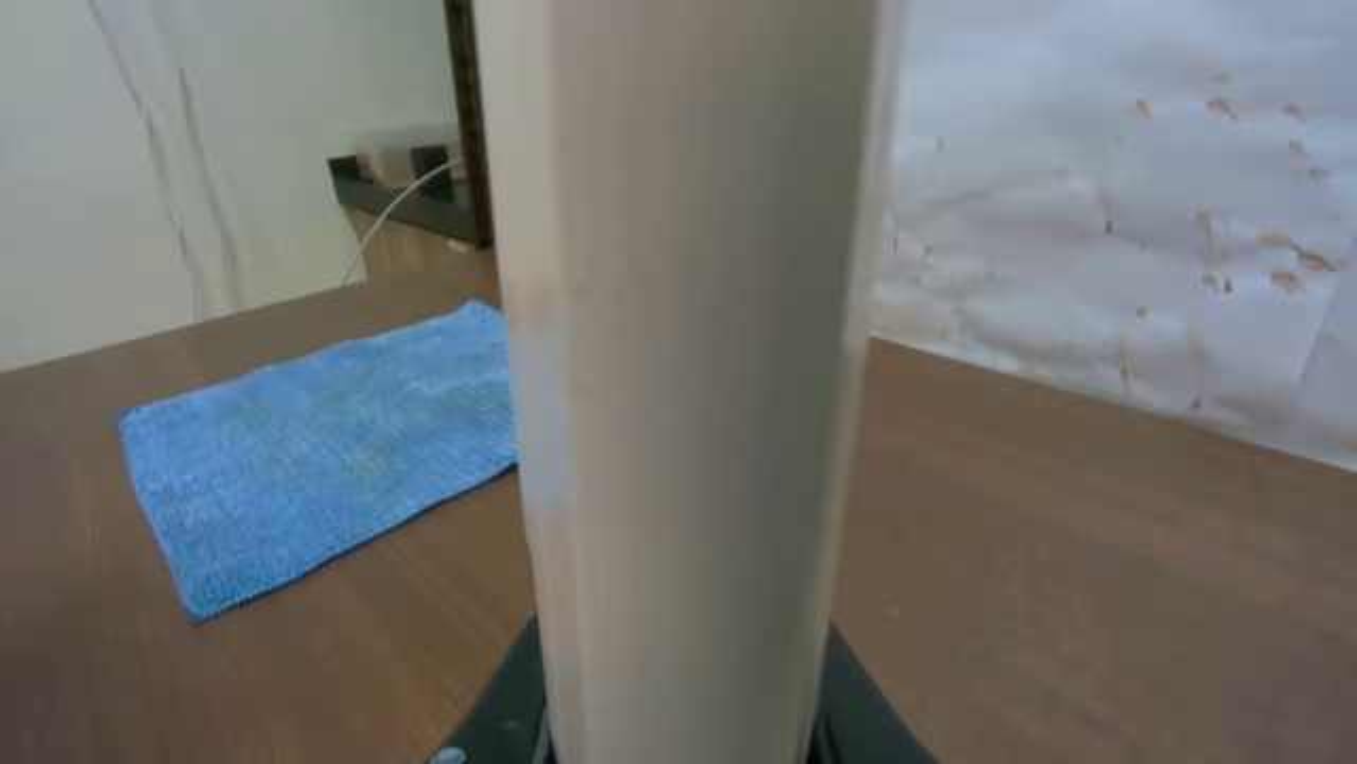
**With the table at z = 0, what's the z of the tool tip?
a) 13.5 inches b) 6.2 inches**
b)

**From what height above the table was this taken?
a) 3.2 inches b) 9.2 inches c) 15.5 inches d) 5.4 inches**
b)

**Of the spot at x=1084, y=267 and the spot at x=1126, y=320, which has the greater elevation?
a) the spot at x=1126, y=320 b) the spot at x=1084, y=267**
b)

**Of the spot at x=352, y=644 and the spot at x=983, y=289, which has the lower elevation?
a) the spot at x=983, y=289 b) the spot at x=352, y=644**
b)

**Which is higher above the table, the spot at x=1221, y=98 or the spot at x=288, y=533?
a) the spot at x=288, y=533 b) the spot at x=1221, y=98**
b)

